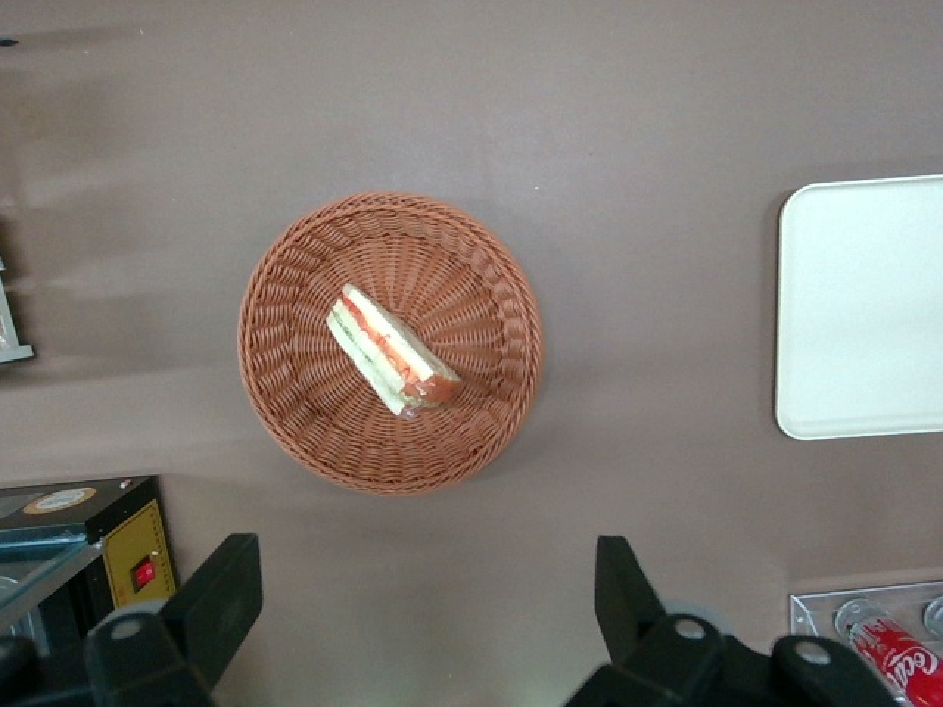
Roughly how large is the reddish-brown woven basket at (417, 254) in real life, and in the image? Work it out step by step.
Physical span: about 28.9 cm
Opposite edges: (239, 343), (541, 343)
Span in pixels = 541 - 239 = 302 px
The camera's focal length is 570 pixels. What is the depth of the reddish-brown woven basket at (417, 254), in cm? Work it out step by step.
Depth = focal length * physical span / span in pixels = 570 * 28.9 / 302 = 54.5 cm
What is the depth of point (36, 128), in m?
0.56
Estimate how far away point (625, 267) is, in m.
0.58
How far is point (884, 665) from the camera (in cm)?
58.5
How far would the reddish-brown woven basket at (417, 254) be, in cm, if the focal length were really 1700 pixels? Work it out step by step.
Depth = focal length * physical span / span in pixels = 1700 * 28.9 / 302 = 162.7 cm
